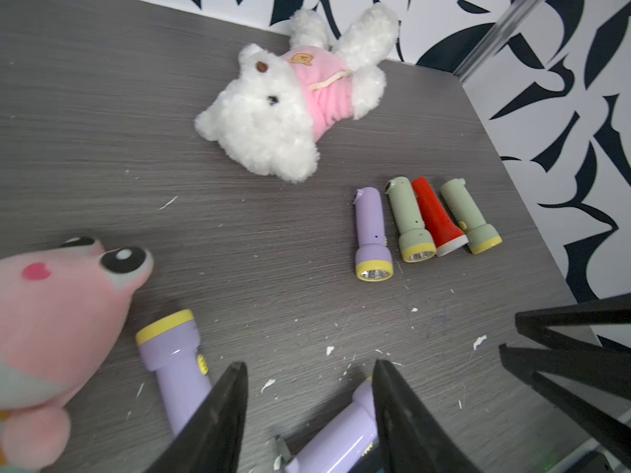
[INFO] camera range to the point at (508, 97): 65 cm.
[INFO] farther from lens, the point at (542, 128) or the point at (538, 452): The point at (542, 128).
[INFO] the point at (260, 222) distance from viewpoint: 33 cm.
